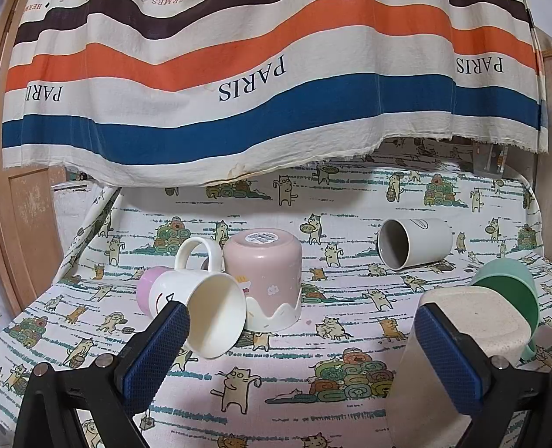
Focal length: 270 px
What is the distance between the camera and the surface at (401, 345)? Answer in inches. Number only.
9.0
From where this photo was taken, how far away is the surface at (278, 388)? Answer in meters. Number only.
0.192
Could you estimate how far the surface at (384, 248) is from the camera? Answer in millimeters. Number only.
428
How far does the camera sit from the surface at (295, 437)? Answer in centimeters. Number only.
14.3
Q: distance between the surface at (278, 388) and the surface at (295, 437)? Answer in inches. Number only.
2.0
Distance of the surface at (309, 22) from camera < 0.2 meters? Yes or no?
no
